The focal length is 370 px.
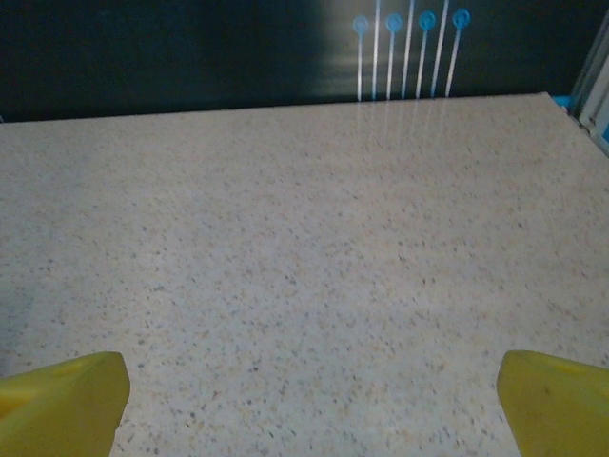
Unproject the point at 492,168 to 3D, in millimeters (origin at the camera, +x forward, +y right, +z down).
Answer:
(355, 179, -61)

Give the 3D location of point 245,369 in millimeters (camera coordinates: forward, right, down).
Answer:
(230, -38, 85)

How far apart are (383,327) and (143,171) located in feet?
0.983

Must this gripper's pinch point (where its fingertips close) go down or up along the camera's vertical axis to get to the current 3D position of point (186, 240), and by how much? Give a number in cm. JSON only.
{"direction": "up", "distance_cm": 2.8}

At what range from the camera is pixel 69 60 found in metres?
0.466

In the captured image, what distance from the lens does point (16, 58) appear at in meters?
0.468

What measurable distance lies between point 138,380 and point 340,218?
7.57 inches

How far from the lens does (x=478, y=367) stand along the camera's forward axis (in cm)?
22.0

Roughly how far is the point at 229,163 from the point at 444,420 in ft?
0.997

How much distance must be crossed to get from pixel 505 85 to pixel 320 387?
17.26 inches

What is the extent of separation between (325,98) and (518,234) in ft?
0.970

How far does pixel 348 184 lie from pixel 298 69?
0.195m

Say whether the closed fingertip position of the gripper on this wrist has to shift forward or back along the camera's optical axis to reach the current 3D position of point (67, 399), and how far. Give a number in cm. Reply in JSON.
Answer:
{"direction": "back", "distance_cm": 2.0}

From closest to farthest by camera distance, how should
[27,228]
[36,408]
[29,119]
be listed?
[36,408]
[27,228]
[29,119]

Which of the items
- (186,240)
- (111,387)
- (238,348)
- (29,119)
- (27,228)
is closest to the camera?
(111,387)

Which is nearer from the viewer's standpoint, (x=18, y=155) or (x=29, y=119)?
(x=18, y=155)

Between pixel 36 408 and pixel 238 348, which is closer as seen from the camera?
pixel 36 408

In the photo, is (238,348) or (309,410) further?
(238,348)

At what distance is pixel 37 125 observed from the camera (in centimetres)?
49.6

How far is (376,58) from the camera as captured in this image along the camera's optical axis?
0.446 meters

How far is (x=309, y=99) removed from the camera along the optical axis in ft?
1.594

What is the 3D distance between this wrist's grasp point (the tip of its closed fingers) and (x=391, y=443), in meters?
0.135

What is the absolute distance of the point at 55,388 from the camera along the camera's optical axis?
0.234ft

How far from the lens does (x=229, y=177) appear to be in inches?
14.79

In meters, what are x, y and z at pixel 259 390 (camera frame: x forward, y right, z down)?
(0.220, -0.028, 0.094)

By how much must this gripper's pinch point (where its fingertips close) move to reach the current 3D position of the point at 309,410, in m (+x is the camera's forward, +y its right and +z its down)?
(0.117, 0.001, 0.066)

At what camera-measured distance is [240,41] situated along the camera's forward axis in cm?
44.0
